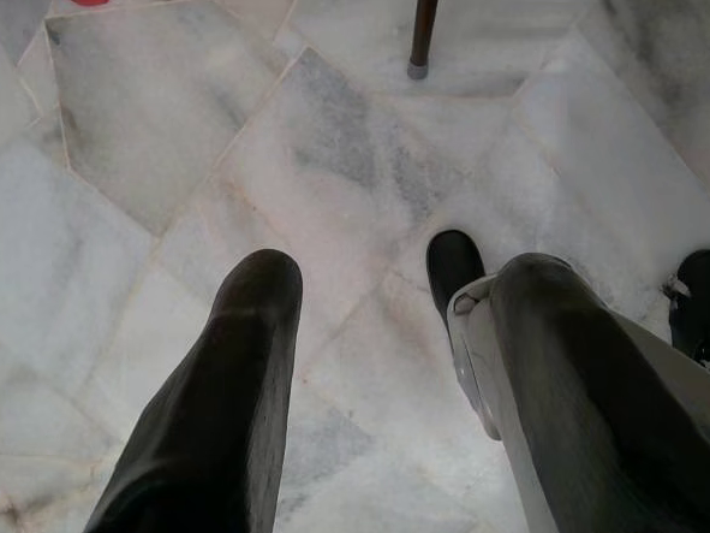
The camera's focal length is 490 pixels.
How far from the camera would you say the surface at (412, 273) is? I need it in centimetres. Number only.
64.2
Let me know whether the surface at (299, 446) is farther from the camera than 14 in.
Yes
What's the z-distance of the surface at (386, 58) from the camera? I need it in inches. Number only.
24.3
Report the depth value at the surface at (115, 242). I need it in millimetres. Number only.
693
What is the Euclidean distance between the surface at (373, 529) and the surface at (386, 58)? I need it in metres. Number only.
0.638
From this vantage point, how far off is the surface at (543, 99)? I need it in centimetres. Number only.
60.4
